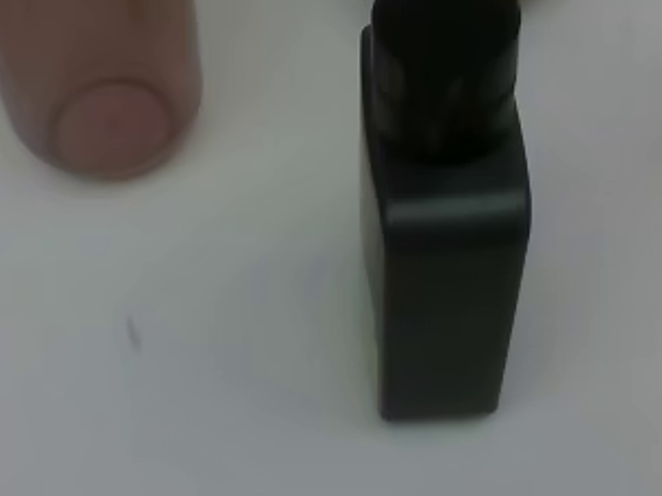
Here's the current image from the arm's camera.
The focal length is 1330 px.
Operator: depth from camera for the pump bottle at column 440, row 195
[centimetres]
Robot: 28.9
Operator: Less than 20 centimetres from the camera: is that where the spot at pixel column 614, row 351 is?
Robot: no
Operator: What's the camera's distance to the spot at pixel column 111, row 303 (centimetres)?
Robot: 39.6
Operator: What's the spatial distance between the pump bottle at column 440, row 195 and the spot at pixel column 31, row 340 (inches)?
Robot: 6.1
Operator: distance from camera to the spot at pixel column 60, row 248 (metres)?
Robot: 0.408
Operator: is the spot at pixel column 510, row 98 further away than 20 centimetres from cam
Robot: yes
